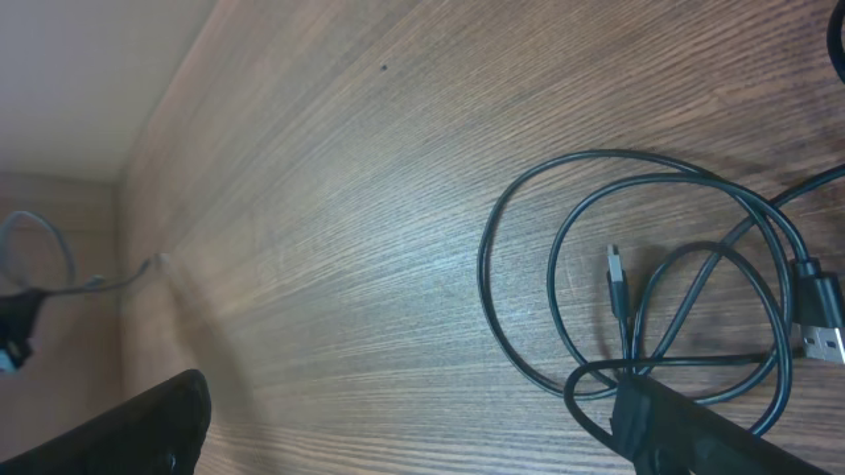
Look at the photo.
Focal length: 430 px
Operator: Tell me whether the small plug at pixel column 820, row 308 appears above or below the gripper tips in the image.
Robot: above
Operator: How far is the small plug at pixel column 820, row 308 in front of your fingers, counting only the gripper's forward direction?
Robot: roughly 4.4 centimeters
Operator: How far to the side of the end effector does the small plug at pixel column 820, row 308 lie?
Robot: right 12.9 centimeters
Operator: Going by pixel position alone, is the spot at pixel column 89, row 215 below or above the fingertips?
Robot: above
